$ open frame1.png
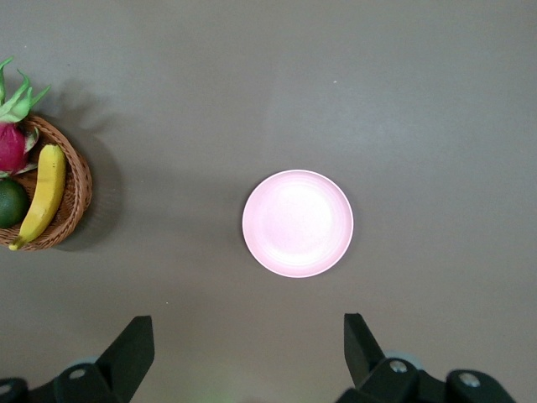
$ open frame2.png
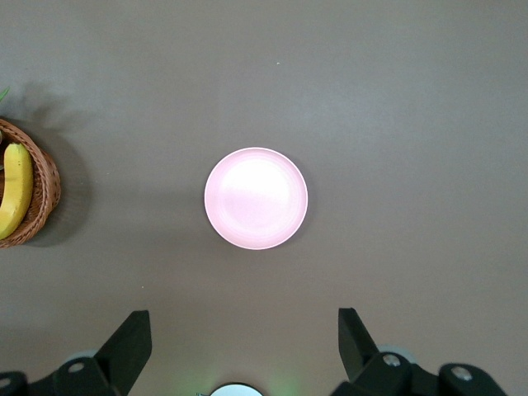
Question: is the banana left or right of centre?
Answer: left

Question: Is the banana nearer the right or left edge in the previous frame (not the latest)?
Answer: left

